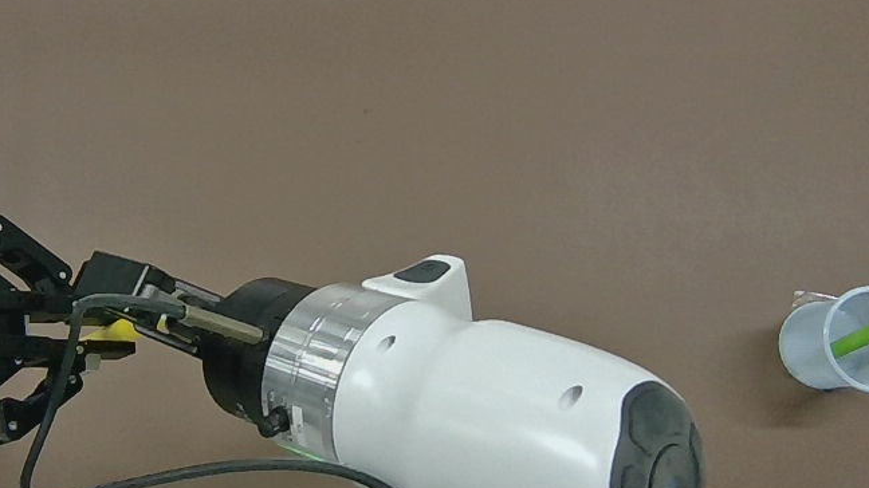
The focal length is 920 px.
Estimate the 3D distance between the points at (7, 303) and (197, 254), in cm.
37.1
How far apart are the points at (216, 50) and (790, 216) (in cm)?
58.8
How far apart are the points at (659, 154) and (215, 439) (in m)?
0.510
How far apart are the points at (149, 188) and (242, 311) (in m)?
0.478
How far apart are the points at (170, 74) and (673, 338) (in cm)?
55.5
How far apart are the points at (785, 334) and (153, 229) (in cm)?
61.2
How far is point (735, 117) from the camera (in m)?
0.911
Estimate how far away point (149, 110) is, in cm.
90.3
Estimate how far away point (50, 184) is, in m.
0.892
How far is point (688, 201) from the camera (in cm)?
89.9
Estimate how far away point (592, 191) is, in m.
0.894
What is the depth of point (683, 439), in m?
0.338
